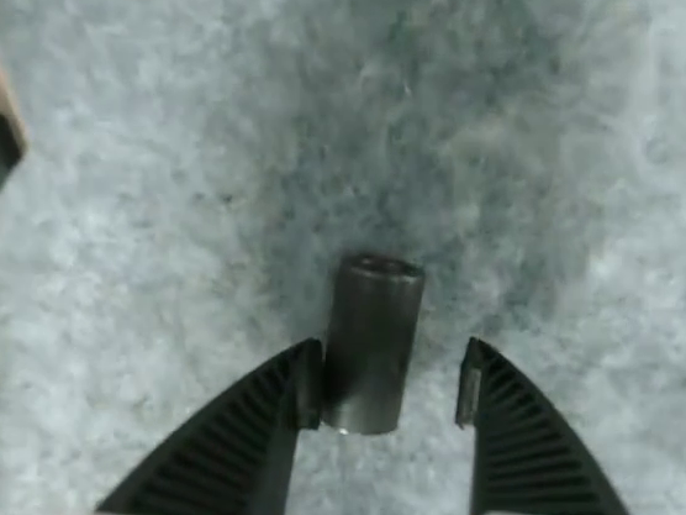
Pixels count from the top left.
Q1. If I'm looking through this camera, how far away is the dark sleeve at column 376, row 327?
A1. Approximately 110 millimeters.

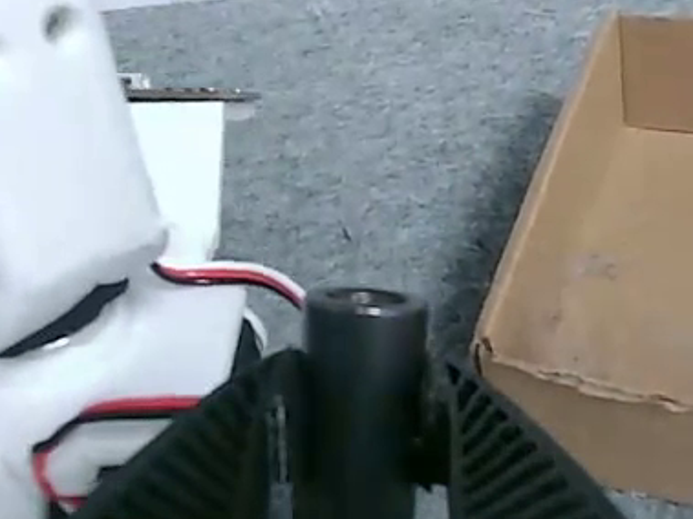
Q2. If I'm looking through this camera, how far away is the cardboard box at column 655, row 238?
A2. Approximately 266 millimeters.

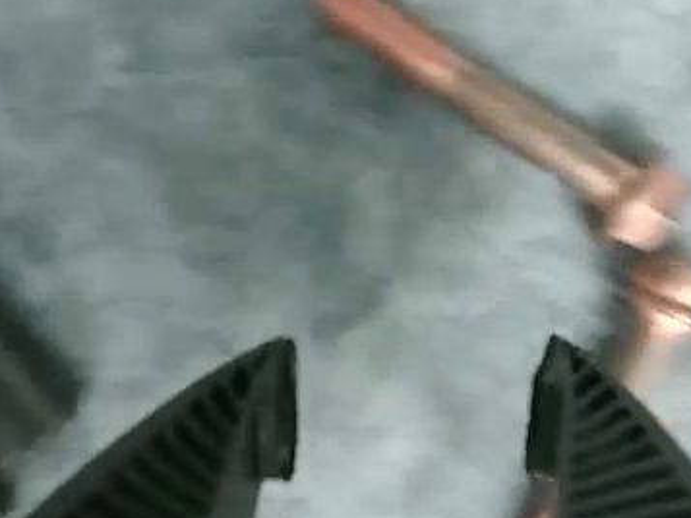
Q3. If I'm looking through this camera, how far away is the point at column 637, row 290?
A3. Approximately 153 millimeters.

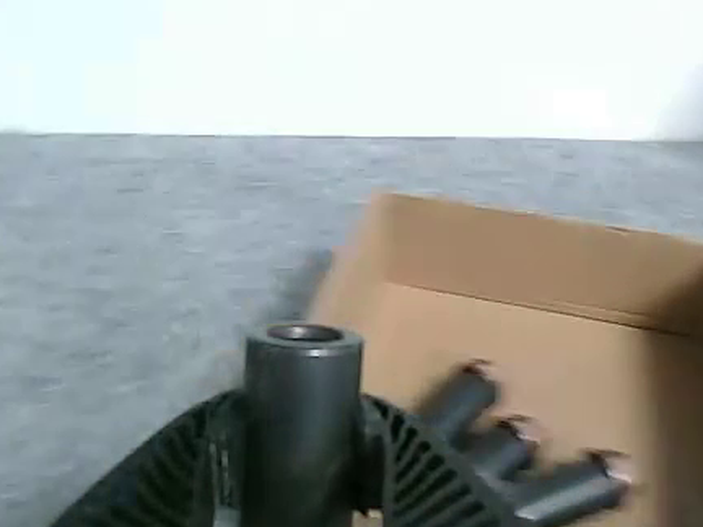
Q4. If I'm looking through this camera, how far away is the upright dark sleeve at column 301, row 449?
A4. Approximately 115 millimeters.

